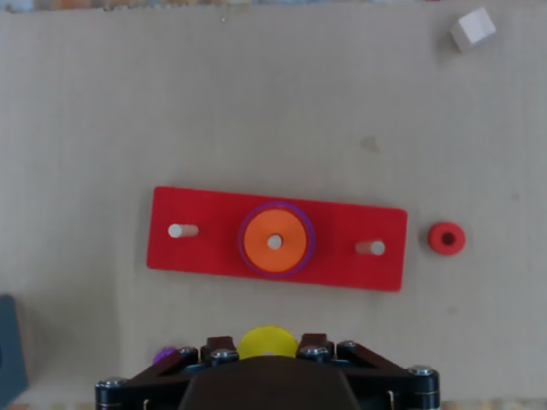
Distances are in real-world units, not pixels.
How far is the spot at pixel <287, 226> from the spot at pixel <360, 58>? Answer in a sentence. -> The direct distance between the spot at pixel <287, 226> and the spot at pixel <360, 58> works out to 0.137m.
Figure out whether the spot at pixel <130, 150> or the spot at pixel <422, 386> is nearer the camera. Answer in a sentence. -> For the spot at pixel <422, 386> versus the spot at pixel <130, 150>, closer to the camera is the spot at pixel <422, 386>.
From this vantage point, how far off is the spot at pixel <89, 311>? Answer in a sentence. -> The camera sees the spot at pixel <89, 311> at a depth of 0.367m.
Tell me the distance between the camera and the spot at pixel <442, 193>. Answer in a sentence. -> In this image, the depth of the spot at pixel <442, 193> is roughly 0.369m.
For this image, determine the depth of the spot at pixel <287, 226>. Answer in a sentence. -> In camera coordinates, the spot at pixel <287, 226> has a depth of 0.334m.
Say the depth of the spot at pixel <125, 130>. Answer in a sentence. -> As far as I can tell, the spot at pixel <125, 130> is 0.372m from the camera.
